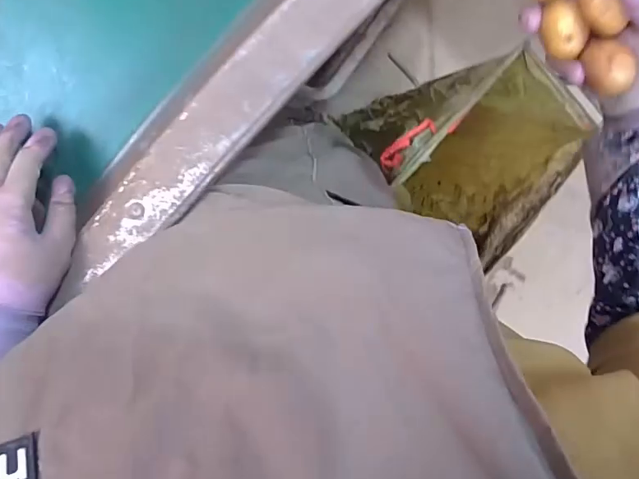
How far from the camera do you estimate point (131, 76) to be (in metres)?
0.36

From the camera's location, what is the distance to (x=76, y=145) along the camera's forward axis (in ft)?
1.20

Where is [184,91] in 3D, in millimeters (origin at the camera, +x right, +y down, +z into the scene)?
(-102, -112, 364)

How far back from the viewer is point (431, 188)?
980 mm

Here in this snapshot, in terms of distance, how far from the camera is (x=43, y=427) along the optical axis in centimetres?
17.5

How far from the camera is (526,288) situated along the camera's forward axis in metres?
1.34

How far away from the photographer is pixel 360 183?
19.98 inches

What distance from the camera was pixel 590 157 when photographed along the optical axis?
13.75 inches

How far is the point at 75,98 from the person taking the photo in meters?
0.36

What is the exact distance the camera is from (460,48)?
1.27m
